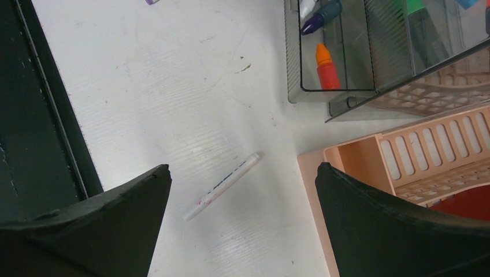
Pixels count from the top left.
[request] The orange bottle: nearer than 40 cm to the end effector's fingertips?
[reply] yes
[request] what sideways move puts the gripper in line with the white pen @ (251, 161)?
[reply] right: 0.9 cm
